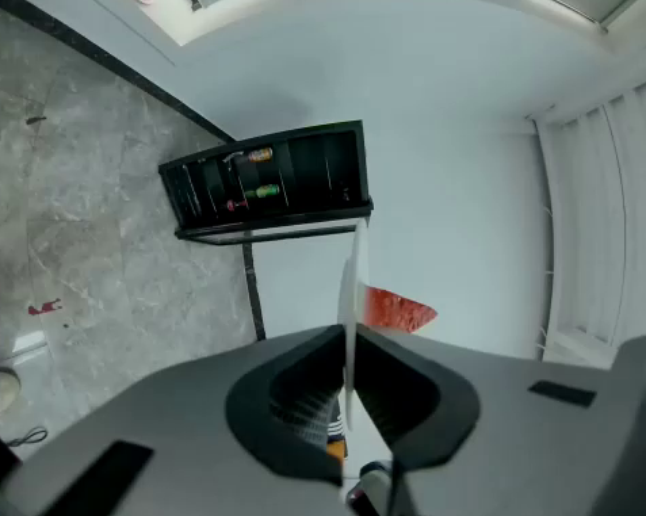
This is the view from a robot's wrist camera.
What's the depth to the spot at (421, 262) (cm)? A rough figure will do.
It's about 147 centimeters away.
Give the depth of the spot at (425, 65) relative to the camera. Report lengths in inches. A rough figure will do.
26 inches.
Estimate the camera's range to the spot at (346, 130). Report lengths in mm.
It's roughly 709 millimeters from the lens.
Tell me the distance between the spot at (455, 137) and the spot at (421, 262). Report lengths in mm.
I get 1066 millimeters.
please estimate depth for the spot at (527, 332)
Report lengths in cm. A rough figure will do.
Depth: 138 centimeters.
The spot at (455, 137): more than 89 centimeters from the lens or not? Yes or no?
yes
